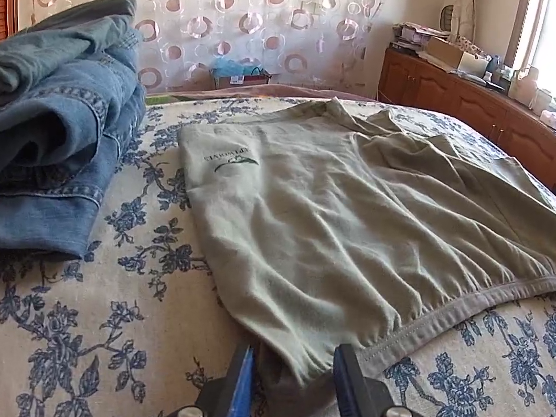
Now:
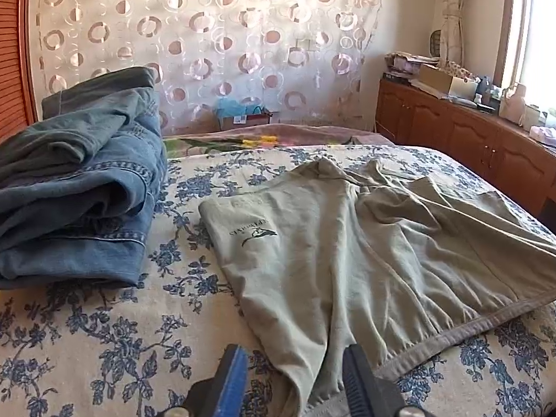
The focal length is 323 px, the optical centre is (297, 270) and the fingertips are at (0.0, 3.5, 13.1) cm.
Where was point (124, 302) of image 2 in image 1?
[66, 280]
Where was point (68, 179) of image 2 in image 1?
out of view
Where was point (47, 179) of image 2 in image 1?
out of view
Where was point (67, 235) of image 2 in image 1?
[3, 192]
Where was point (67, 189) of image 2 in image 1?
out of view
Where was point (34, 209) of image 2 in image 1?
out of view
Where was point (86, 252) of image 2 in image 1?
[20, 213]
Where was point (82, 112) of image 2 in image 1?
[33, 35]
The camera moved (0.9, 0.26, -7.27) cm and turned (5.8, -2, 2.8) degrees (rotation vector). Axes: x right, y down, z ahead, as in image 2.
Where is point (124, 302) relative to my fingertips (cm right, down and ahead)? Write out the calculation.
Match in image 1: (66, 280)
Lens distortion: too large to triangulate
Depth ≈ 22.5 cm
Right of the camera ≈ -13.5 cm
Down from the camera ≈ 2.5 cm
Offset = (right, down, depth) - fingertips = (-13.5, 2.5, 22.5) - (0.0, 3.5, 13.1) = (-13.5, -1.0, 9.4) cm
Would the fingertips close on that exact spot? no
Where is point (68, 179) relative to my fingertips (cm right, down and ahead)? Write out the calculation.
Match in image 1: out of view, so can't triangulate
Depth ≈ 17.6 cm
Right of the camera ≈ -15.8 cm
Down from the camera ≈ -6.3 cm
Offset = (right, down, depth) - fingertips = (-15.8, -6.3, 17.6) - (0.0, 3.5, 13.1) = (-15.8, -9.8, 4.5) cm
Would the fingertips close on that exact spot? no
